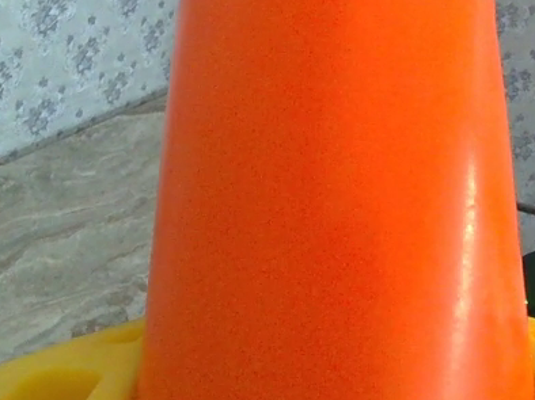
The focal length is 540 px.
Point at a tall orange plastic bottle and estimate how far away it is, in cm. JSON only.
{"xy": [338, 316], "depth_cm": 5.3}
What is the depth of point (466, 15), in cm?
7.1
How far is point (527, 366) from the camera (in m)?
0.063
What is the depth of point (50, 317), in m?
0.458
